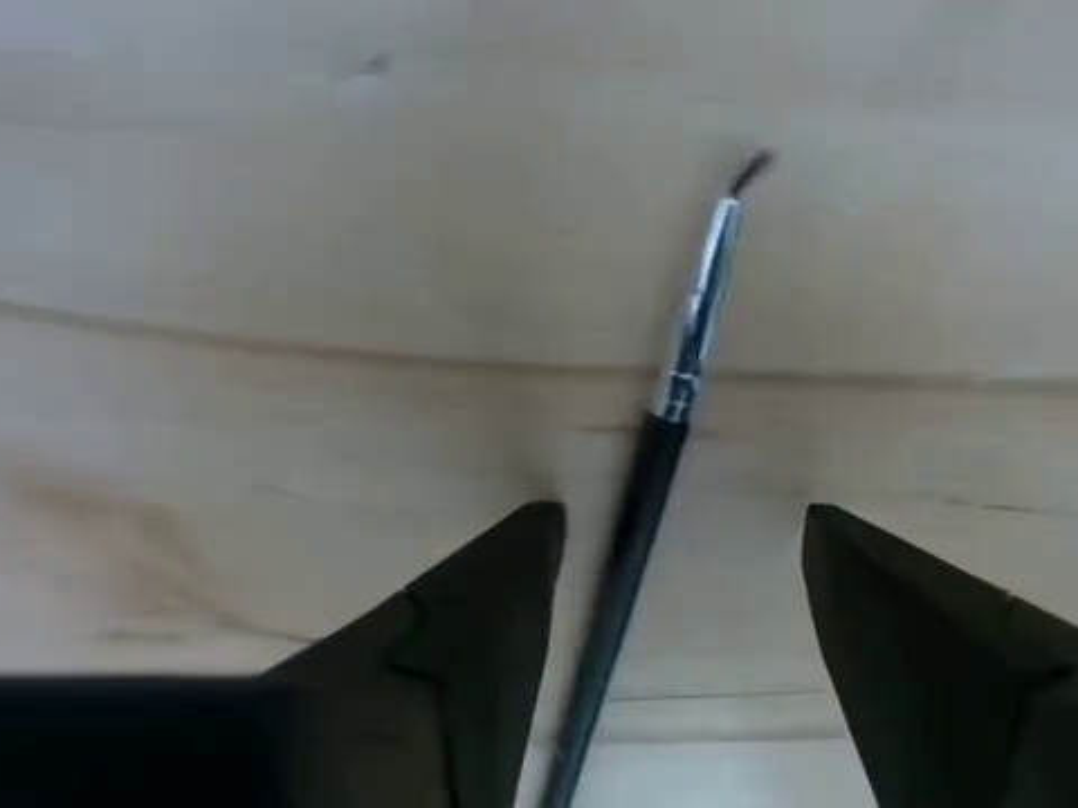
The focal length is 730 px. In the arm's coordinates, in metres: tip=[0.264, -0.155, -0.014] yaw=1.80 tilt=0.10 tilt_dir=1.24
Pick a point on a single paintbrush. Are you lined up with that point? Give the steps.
Single paintbrush: pixel (665, 427)
Where the gripper would land: (681, 530)
Gap right in the image ~ -0.003 m
Gap up in the image ~ 0.018 m
Image right, in the arm's axes = (cos(yaw), sin(yaw)) = (cos(1.80), sin(1.80)) = (-0.227, 0.974)
Image up, in the arm's axes = (-sin(yaw), cos(yaw)) = (-0.974, -0.227)
Move = gap right * image right + gap up * image up = -0.003 * (-0.227, 0.974) + 0.018 * (-0.974, -0.227) = (-0.017, -0.007) m
New position = tip + move = (0.264, -0.155) + (-0.017, -0.007) = (0.247, -0.162) m
Distance to move = sqrt((-0.017)**2 + (-0.007)**2) = 0.018 m
Lined up (within 0.02 m)? 0.018 < 0.02, so yes
